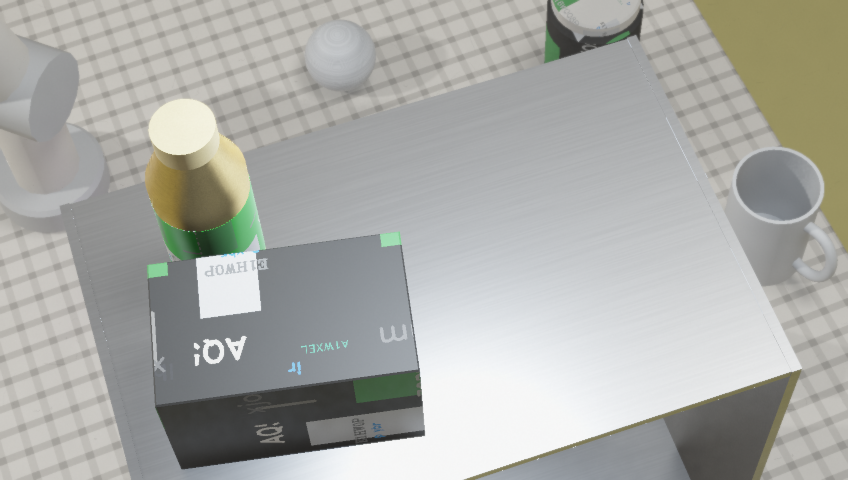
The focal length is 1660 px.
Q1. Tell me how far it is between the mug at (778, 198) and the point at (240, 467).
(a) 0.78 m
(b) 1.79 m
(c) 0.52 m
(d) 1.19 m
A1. a

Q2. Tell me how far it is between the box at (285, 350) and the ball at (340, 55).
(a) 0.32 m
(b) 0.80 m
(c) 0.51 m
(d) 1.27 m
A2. b

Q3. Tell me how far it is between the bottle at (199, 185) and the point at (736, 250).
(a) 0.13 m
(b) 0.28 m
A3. b

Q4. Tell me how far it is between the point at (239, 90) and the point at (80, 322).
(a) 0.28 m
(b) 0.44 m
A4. a

